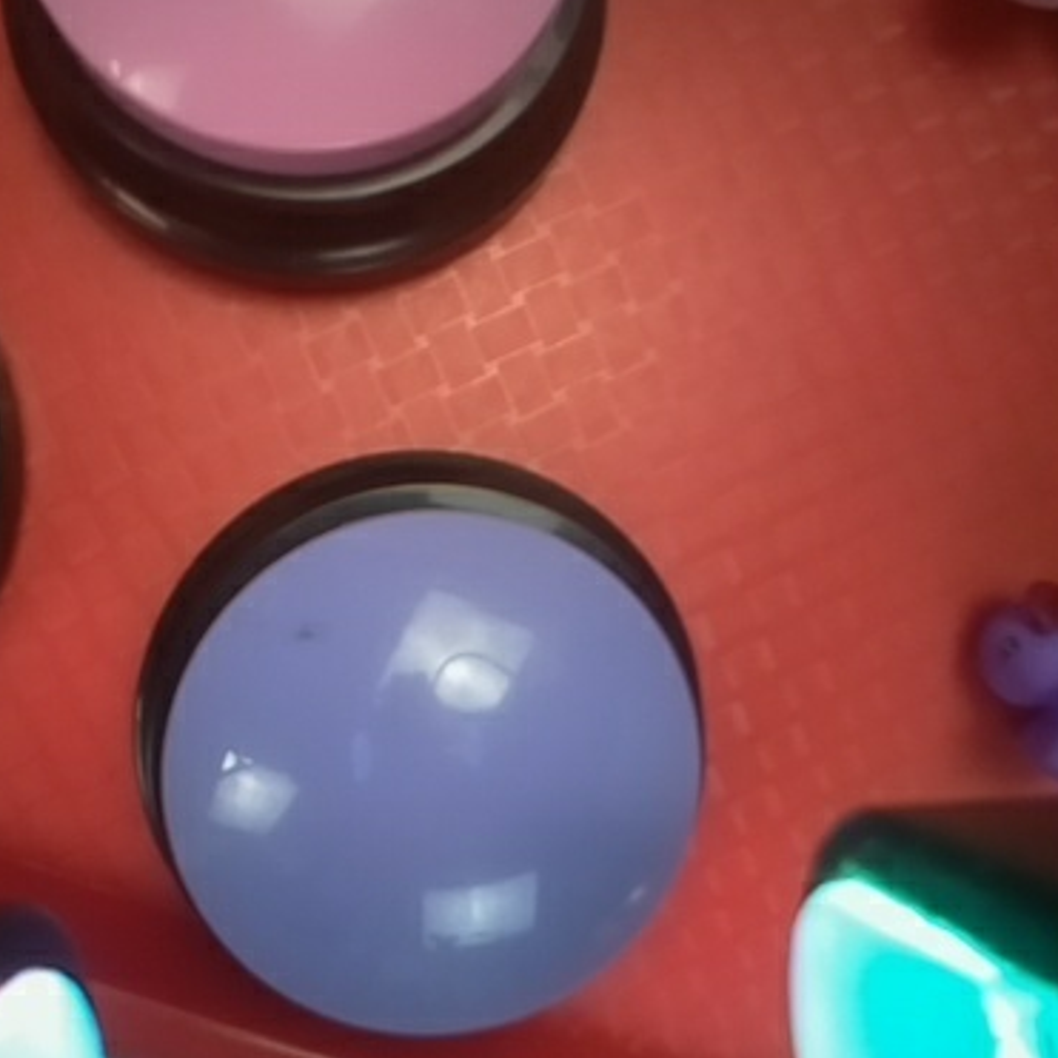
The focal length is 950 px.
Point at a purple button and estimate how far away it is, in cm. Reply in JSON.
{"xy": [286, 49], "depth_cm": 11.3}
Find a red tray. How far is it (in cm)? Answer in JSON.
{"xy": [908, 309], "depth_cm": 15.8}
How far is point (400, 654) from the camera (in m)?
0.117
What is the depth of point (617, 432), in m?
0.153
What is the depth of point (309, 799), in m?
0.117
